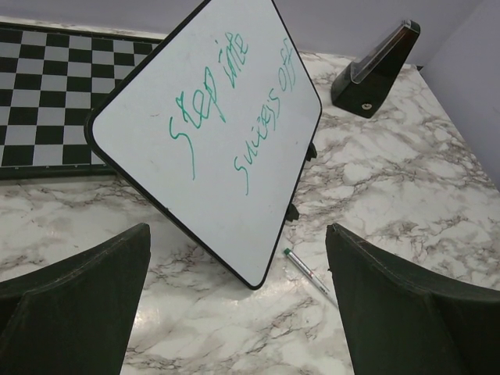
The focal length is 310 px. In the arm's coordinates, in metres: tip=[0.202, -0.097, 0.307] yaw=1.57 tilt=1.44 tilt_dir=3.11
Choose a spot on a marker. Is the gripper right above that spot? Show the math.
Marker: pixel (294, 258)
Going straight down, the gripper lands at: (183, 324)
Gap right in the picture: about 0.156 m
Gap up in the picture: about 0.101 m
Picture right, in the arm's axes = (cos(yaw), sin(yaw)) = (cos(1.57), sin(1.57)) = (0.001, 1.000)
Picture up, in the arm's axes = (-sin(yaw), cos(yaw)) = (-1.000, 0.001)
Move = gap right * picture right + gap up * picture up = 0.156 * (0.001, 1.000) + 0.101 * (-1.000, 0.001) = (-0.101, 0.156) m
Goal = tip + move = (0.202, -0.097) + (-0.101, 0.156) = (0.101, 0.059) m
Length of the move = sqrt((-0.101)^2 + 0.156^2) = 0.186 m
Lined up (within 0.02 m)? 0.186 >= 0.02, so no
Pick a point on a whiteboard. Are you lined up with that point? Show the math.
Whiteboard: pixel (207, 128)
Going straight down, the gripper lands at: (183, 324)
Gap right in the picture: about -0.009 m, ignoring height (the point only appears right of the landing spot because of the viewpoint)
Gap up in the picture: about 0.192 m
Picture right, in the arm's axes = (cos(yaw), sin(yaw)) = (cos(1.57), sin(1.57)) = (0.001, 1.000)
Picture up, in the arm's axes = (-sin(yaw), cos(yaw)) = (-1.000, 0.001)
Move = gap right * picture right + gap up * picture up = -0.009 * (0.001, 1.000) + 0.192 * (-1.000, 0.001) = (-0.192, -0.009) m
Goal = tip + move = (0.202, -0.097) + (-0.192, -0.009) = (0.010, -0.106) m
Length of the move = sqrt((-0.192)^2 + (-0.009)^2) = 0.192 m
Lined up (within 0.02 m)? 0.192 >= 0.02, so no
